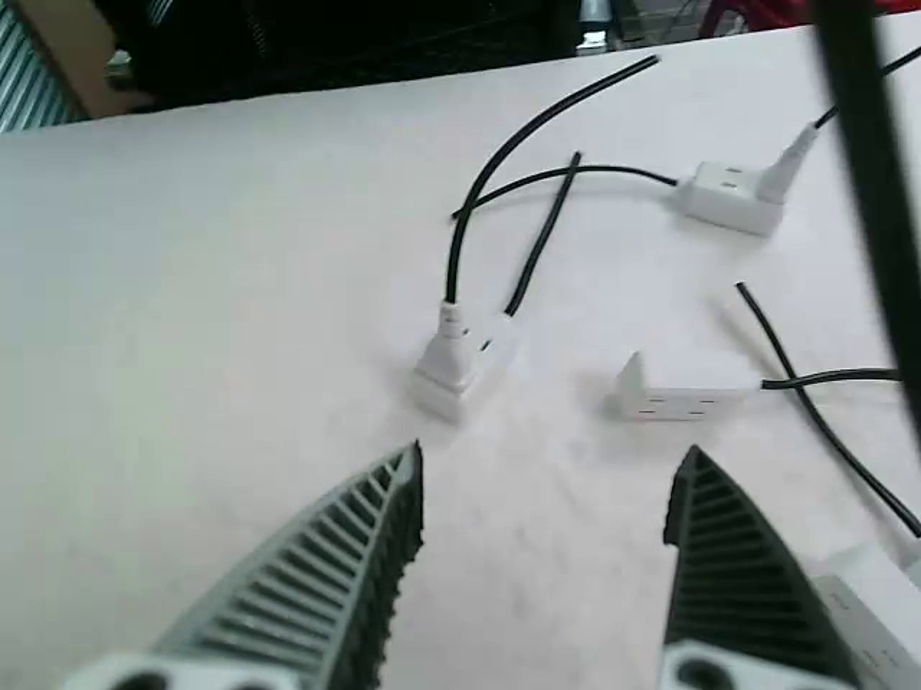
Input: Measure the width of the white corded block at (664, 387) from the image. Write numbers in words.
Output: three centimetres
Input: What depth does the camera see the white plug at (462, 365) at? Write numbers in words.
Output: thirty-one centimetres
